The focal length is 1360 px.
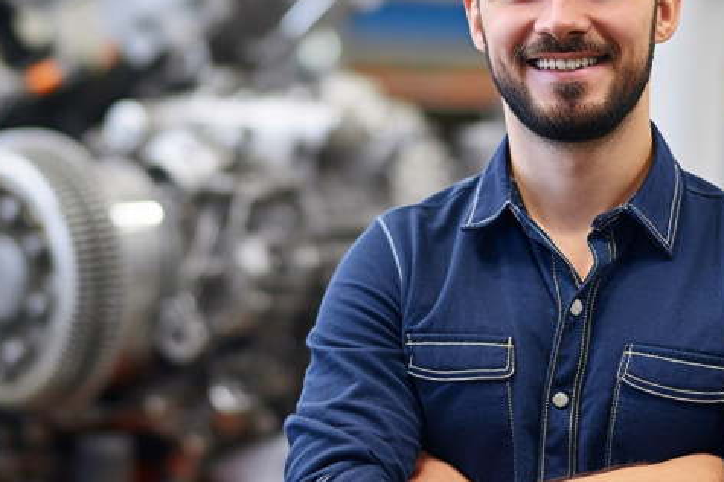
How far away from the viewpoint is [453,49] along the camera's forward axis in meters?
14.5

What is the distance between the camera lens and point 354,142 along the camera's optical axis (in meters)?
3.96

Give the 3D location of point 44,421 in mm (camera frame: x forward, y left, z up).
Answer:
(3500, 805, -458)

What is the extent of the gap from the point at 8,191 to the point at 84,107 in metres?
0.79

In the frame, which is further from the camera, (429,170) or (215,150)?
(429,170)

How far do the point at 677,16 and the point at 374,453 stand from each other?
618mm

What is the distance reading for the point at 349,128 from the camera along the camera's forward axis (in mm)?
3923

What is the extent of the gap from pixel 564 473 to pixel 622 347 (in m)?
0.16

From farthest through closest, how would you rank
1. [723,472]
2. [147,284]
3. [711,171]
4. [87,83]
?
[87,83]
[147,284]
[711,171]
[723,472]

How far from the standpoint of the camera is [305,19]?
4.11m

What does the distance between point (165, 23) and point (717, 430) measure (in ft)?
8.62

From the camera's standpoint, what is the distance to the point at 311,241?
366 centimetres

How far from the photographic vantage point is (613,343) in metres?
1.50

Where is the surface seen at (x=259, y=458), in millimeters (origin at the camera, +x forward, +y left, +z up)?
(3638, 270, -575)

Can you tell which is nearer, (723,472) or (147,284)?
(723,472)

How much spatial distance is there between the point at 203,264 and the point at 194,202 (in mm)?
184

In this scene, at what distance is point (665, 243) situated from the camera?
5.02 ft

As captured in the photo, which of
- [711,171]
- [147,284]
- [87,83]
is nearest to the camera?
[711,171]

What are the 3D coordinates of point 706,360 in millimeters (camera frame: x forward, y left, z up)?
(1484, -376, -131)

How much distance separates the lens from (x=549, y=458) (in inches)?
60.3

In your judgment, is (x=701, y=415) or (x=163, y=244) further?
(x=163, y=244)

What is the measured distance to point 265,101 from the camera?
3.98m

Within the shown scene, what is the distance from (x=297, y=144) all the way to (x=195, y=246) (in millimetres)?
519
